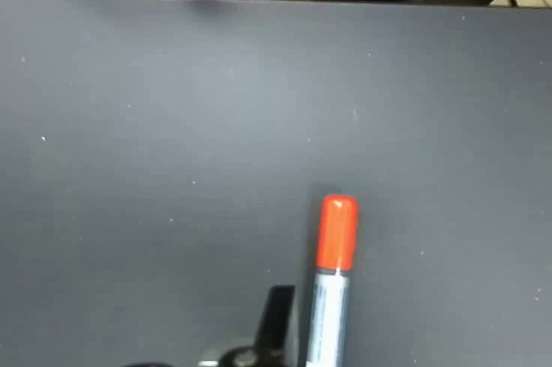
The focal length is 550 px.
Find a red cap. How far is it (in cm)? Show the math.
Location: (340, 205)
Endpoints: (333, 268), (342, 196)
Size in the image = √((342 − 333)² + (268 − 196)²) = 73 px
True size ≈ 3.7 cm
Distance = focal length × true size ÷ size in the image = 550 × 3.7 ÷ 73 = 27.9 cm
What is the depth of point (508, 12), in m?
0.287
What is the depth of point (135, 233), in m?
0.279
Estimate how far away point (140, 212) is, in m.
0.279
